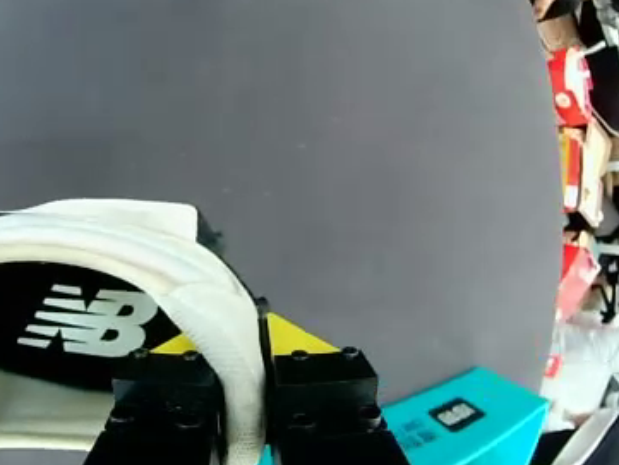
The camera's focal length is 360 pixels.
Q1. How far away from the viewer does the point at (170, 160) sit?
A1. 11.7 in, roughly.

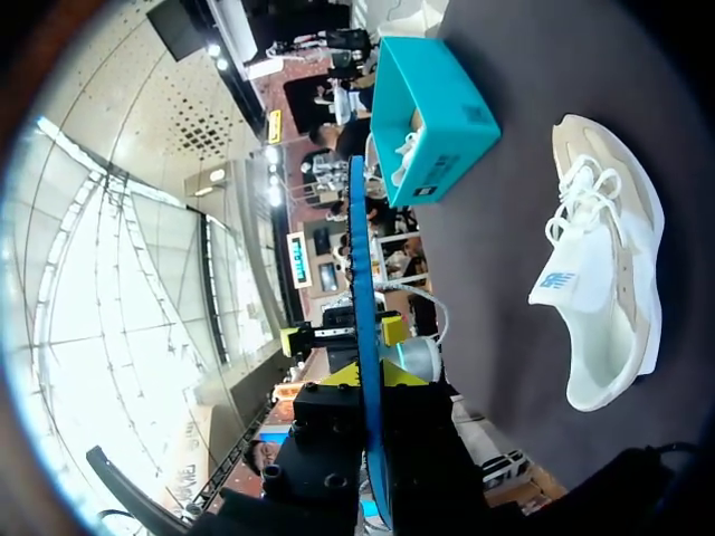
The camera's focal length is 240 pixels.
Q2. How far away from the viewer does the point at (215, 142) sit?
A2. 178.5 in, roughly.

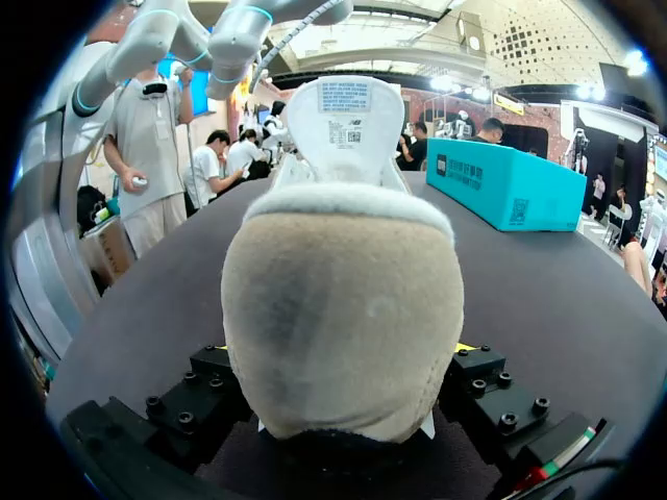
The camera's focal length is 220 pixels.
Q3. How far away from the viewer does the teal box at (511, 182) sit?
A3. 10.3 in, roughly.

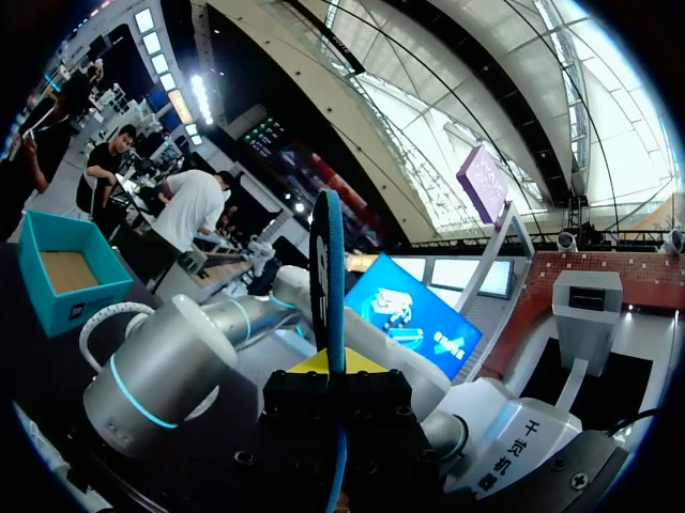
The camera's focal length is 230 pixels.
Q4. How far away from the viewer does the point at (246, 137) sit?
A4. 200.4 in, roughly.

